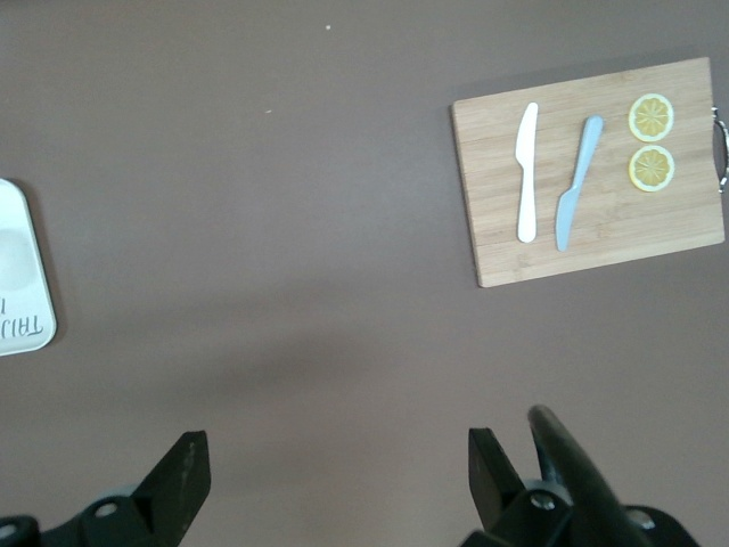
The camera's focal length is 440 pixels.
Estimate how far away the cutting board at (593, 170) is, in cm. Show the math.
Real span ≈ 23.4 cm
Endpoints: (578, 80), (609, 263)
Span in the image = sqrt((609 - 578)^2 + (263 - 80)^2) = 186 px
Distance from the camera = focal length * real span / span in the image = 440 * 23.4 / 186 = 55.4 cm
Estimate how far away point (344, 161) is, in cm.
55.7
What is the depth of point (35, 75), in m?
0.535
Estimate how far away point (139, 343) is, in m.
0.573
